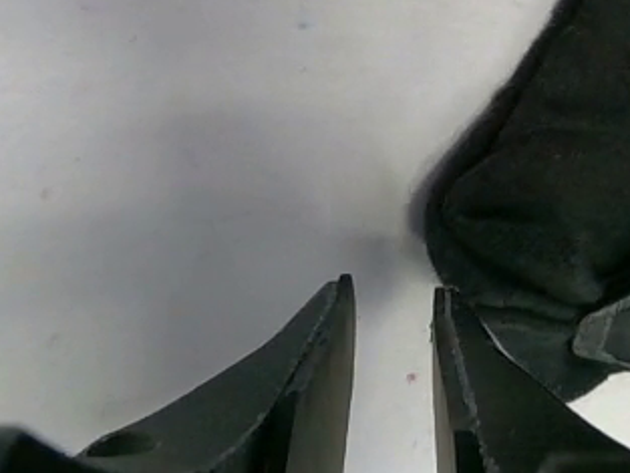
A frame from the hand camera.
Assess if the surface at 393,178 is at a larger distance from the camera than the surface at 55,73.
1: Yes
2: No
1

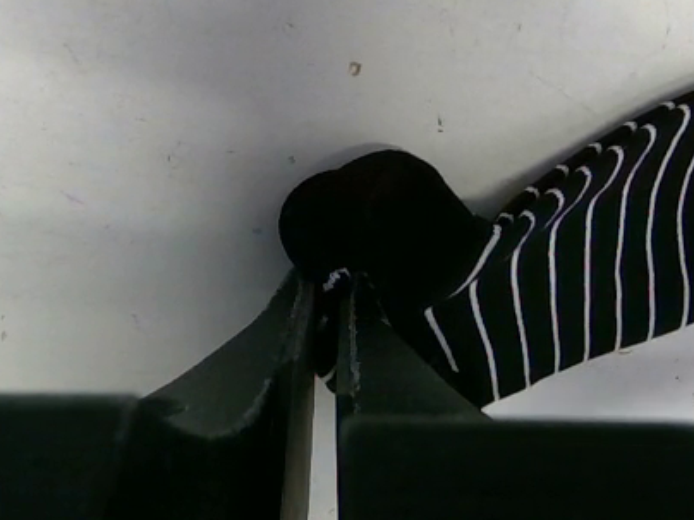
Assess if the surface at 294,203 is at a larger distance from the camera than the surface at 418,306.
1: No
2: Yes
1

